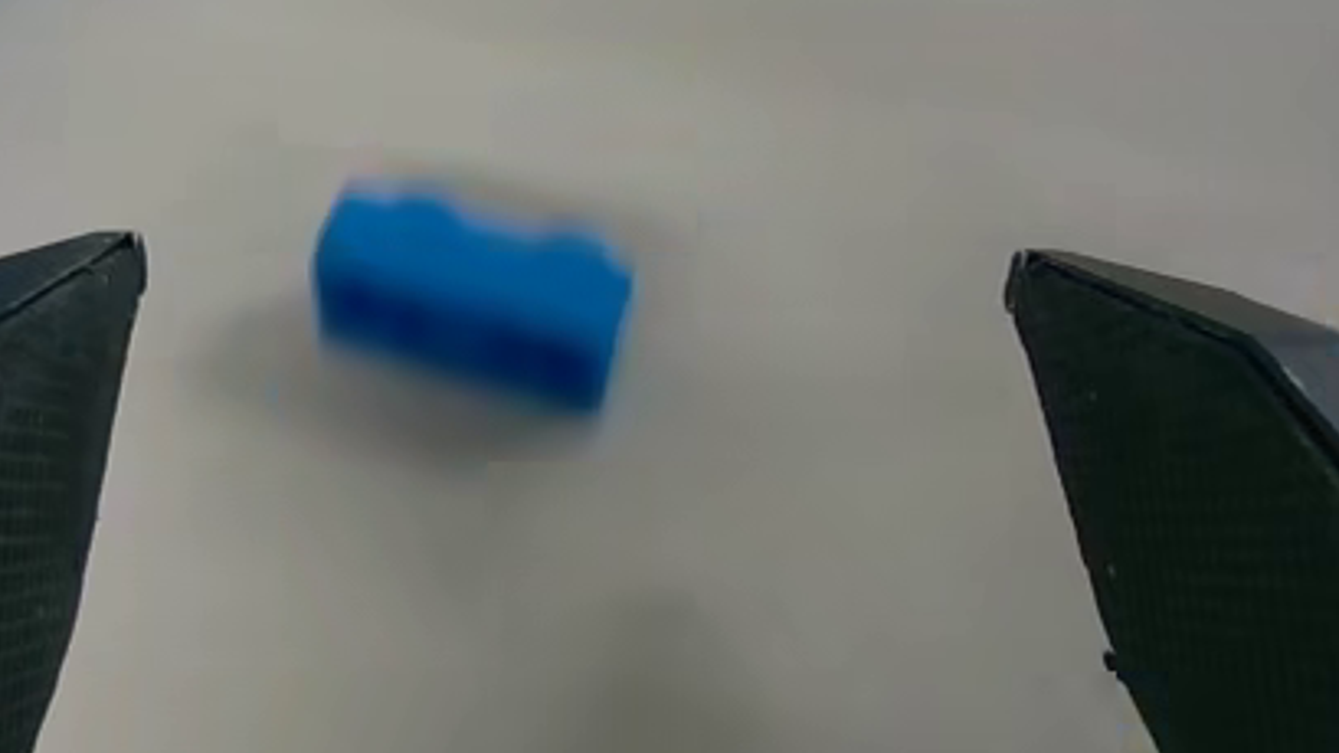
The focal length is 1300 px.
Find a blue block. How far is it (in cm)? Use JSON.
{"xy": [492, 299], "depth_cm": 13.5}
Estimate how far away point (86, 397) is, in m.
0.088
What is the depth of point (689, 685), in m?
0.116
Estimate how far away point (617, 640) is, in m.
0.121
